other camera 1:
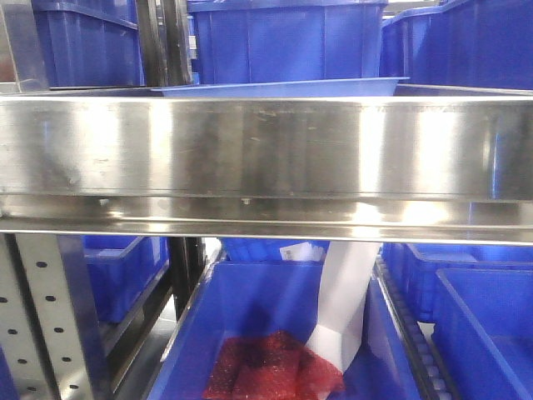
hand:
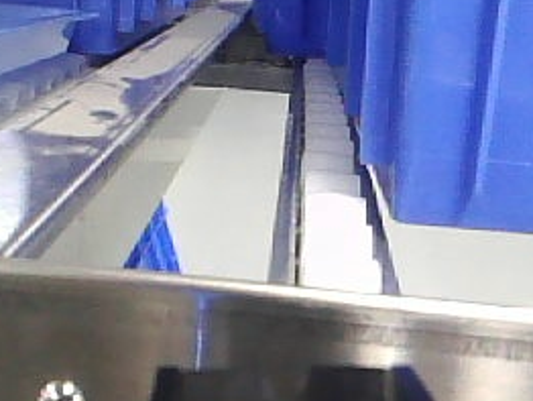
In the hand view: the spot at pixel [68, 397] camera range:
20.3 cm.
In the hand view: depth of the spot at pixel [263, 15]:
77.3 cm.
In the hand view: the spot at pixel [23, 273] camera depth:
20.3 cm.
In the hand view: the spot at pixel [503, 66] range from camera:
31.0 cm.
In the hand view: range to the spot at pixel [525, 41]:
30.5 cm.
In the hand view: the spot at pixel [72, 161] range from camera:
32.7 cm.
